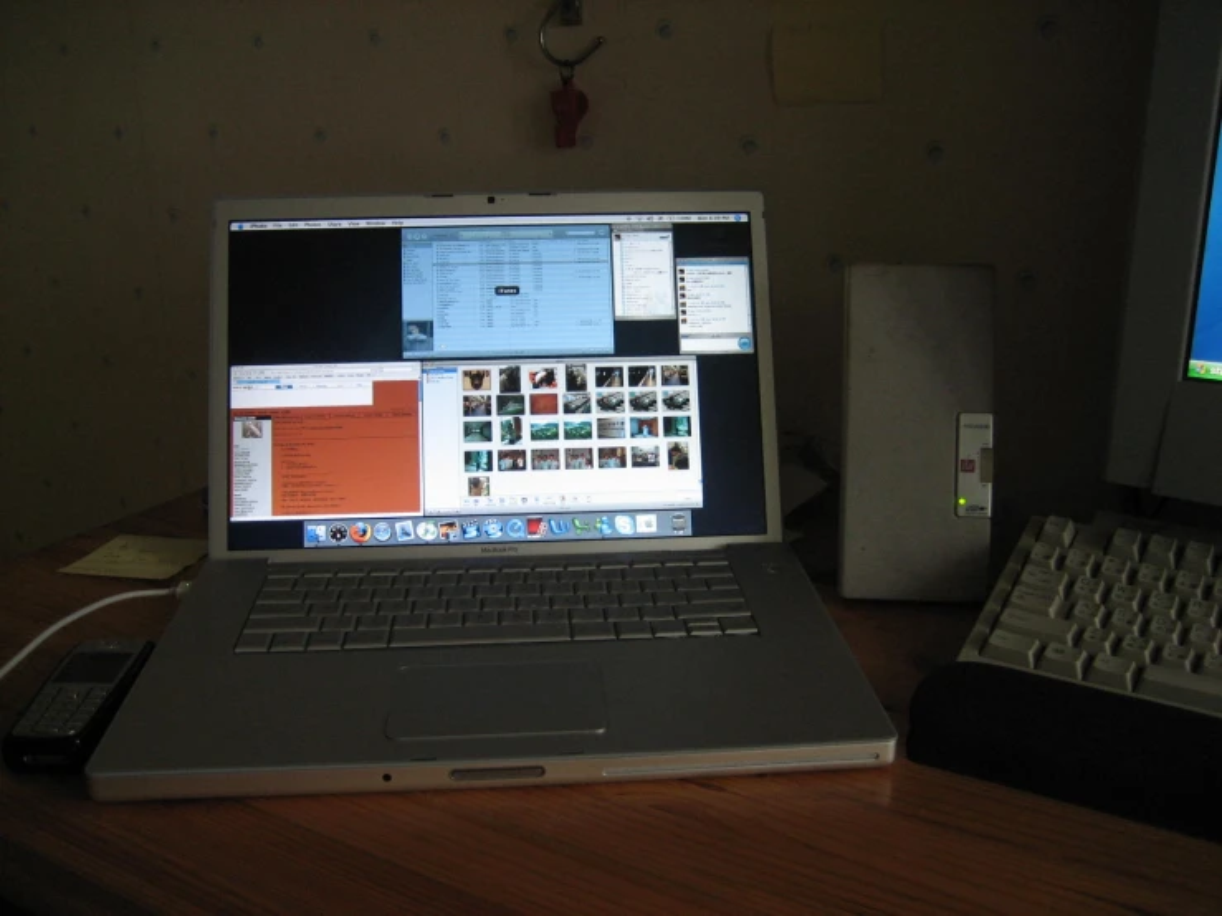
Comparing the paper on desk at 141,558 and the laptop key at 480,635, the smaller distance from the camera belongs to the laptop key.
Relative to the camera, the laptop at 490,510 sits at a depth of 0.835 metres.
Looking through the camera, the laptop keyboard at 493,605 is about 0.769 metres away.
Measured point to point, point 182,212 and the laptop key at 480,635 are 0.547 metres apart.
The real-world distance between the laptop at 490,510 and the laptop keyboard at 493,605 is approximately 0.083 metres.
From the lens, point 741,28 is about 0.936 metres away.
The paper on desk at 141,558 and point 741,28 are 0.527 metres apart.
